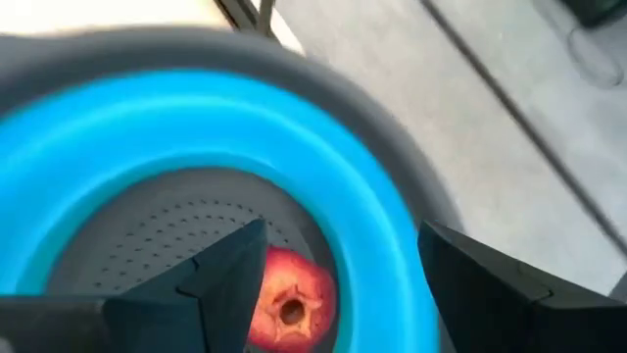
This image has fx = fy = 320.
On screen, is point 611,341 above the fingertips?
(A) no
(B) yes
A

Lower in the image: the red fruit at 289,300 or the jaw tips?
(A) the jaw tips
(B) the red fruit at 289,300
B

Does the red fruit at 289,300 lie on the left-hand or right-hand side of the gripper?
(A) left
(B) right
A

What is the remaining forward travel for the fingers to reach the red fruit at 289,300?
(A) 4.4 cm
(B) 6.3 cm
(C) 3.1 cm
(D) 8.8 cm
C

